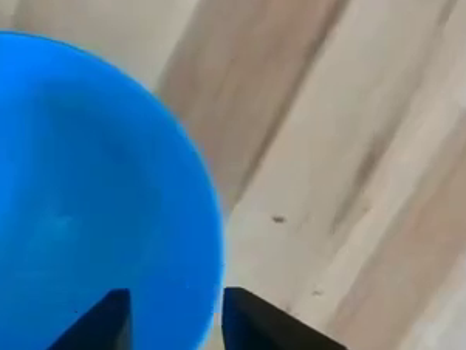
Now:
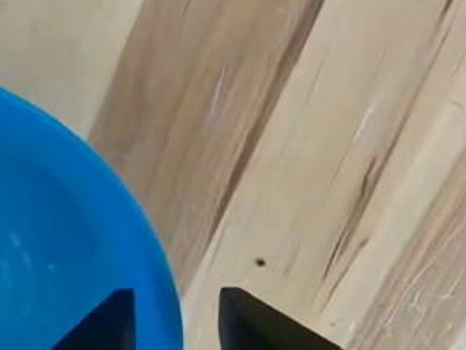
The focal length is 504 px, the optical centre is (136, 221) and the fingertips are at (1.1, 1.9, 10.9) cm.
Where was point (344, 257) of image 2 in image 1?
[349, 220]
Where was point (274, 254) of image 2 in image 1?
[291, 214]
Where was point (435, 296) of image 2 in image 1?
[422, 258]
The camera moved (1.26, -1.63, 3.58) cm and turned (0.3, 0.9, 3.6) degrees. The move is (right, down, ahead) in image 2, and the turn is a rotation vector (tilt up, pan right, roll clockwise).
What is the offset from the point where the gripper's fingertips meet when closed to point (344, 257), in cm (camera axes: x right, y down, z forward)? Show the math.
Same point in image 1: (349, 220)
Lens distortion: small
Without the rotation = (349, 220) rotated by (-0.3, -0.9, -3.6) degrees = (339, 210)
Parallax in y = 210 - 257 = -47 px
Pixels from centre = 210 - 221 = -11 px
Depth = (focal length × move down - pixels from centre × move ahead) / parallax = (504 × (-1.63) - (-11) × 3.58) / (-47) = (-821.52 - (-39.38)) / (-47) = -782.14 / (-47) = 16.6 cm
Right of the camera = (x - centre x) × depth / focal length = (344 - 136) × 16.6 / 504 = 6.9 cm
Down from the camera = (y - centre y) × depth / focal length = (257 - 221) × 16.6 / 504 = 1.2 cm
Offset = (right, down, depth) - fingertips = (6.9, 1.2, 16.6) - (1.1, 1.9, 10.9) = (5.8, -0.7, 5.7) cm
Would the fingertips close on that exact spot? no
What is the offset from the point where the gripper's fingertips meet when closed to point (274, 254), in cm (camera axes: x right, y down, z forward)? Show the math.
Same point in image 1: (291, 214)
Lens distortion: small
Without the rotation = (291, 214) rotated by (-0.3, -0.9, -3.6) degrees = (282, 207)
Parallax in y = 207 - 254 = -47 px
Pixels from centre = 207 - 221 = -14 px
Depth = (focal length × move down - pixels from centre × move ahead) / parallax = (504 × (-1.63) - (-14) × 3.58) / (-47) = (-821.52 - (-50.12)) / (-47) = -771.4 / (-47) = 16.4 cm
Right of the camera = (x - centre x) × depth / focal length = (274 - 136) × 16.4 / 504 = 4.5 cm
Down from the camera = (y - centre y) × depth / focal length = (254 - 221) × 16.4 / 504 = 1.1 cm
Offset = (right, down, depth) - fingertips = (4.5, 1.1, 16.4) - (1.1, 1.9, 10.9) = (3.4, -0.8, 5.5) cm
Would the fingertips close on that exact spot? no
